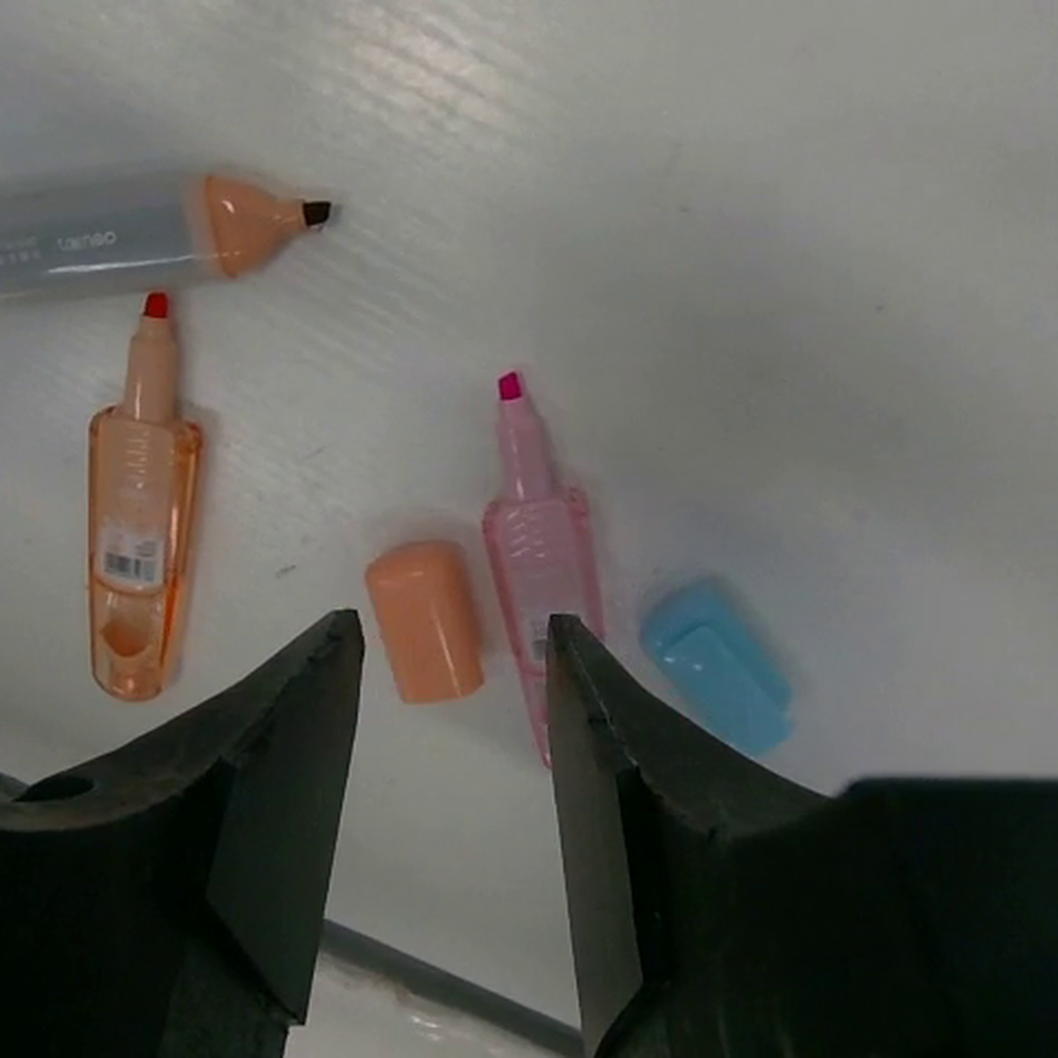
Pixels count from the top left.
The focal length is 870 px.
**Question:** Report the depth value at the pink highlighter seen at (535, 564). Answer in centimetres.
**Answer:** It's 21.7 cm away.

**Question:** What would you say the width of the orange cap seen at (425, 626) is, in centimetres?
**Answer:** 2.6 cm wide.

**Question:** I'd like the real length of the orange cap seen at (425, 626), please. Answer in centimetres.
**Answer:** Approximately 4.2 cm.

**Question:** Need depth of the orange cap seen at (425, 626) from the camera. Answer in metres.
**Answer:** 0.222 m or so.

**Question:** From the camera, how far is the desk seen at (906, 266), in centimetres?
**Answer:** About 19.7 cm from the camera.

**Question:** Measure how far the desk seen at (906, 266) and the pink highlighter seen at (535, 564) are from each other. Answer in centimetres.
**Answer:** Around 11.1 cm, point to point.

